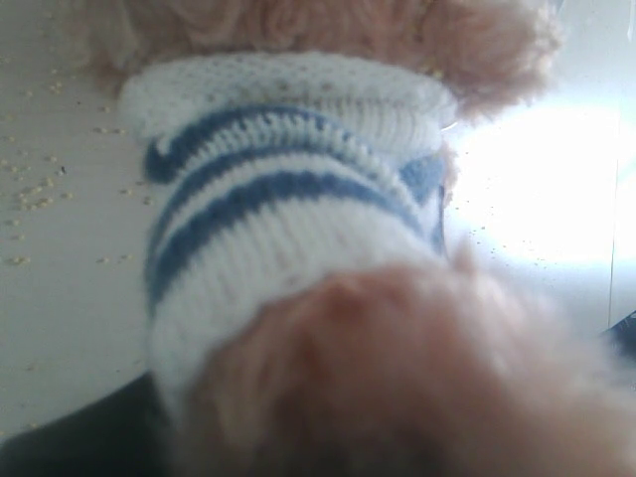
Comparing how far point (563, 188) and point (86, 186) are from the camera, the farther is point (563, 188).
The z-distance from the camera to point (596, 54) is 70.3 cm.
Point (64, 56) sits 18.3 cm from the camera.
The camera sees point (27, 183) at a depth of 17.8 cm.
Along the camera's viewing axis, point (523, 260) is 54.1 cm out.
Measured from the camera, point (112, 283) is 20.4 cm away.
